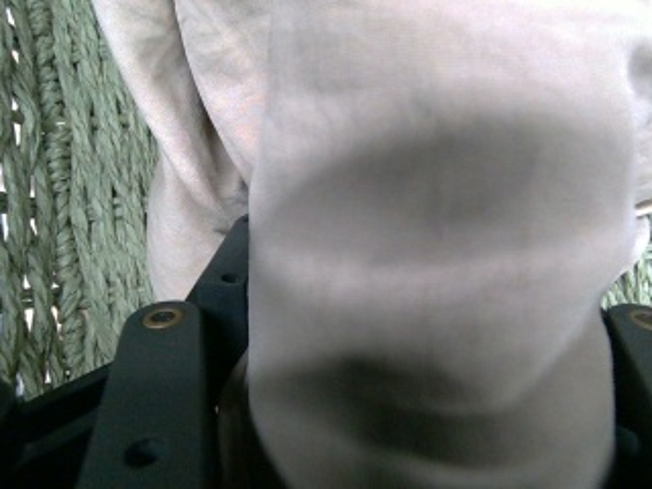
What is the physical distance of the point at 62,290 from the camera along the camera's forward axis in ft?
0.431

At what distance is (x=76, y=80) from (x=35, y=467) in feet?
0.355

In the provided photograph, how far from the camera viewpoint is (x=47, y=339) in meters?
0.128

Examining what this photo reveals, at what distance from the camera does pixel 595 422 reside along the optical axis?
60 mm

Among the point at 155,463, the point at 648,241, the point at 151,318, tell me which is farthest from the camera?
the point at 648,241

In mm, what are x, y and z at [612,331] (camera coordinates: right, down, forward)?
(49, 15, 72)

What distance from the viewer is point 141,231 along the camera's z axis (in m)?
0.129

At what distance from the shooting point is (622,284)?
0.387ft

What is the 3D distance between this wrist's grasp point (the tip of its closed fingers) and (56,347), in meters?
0.099

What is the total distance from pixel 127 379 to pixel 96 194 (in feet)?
0.274

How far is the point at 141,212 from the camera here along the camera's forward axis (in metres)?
0.129

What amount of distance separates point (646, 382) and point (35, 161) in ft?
0.480

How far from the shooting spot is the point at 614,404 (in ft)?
0.212

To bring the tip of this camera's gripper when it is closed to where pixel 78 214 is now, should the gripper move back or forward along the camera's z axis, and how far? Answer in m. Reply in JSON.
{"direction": "forward", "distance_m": 0.021}

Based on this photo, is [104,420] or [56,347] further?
[56,347]

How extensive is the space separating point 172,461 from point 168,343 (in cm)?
2.4

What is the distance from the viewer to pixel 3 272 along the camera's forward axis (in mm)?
110

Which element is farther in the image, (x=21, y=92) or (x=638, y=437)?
(x=21, y=92)

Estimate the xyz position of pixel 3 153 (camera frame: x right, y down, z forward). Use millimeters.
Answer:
(-80, -22, 113)

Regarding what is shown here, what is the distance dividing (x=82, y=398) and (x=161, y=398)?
23mm

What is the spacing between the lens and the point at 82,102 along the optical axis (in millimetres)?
131

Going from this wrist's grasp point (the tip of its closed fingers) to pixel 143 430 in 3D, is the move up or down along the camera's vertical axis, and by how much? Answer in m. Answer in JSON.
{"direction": "down", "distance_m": 0.021}

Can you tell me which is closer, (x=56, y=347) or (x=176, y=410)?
(x=176, y=410)

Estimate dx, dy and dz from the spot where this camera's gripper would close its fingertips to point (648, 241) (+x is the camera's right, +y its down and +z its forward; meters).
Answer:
(0.073, -0.003, 0.006)

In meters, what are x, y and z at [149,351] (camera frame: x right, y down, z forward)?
(-0.028, 0.017, 0.071)

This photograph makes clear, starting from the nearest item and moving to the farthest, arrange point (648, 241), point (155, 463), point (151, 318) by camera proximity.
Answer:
point (155, 463), point (151, 318), point (648, 241)
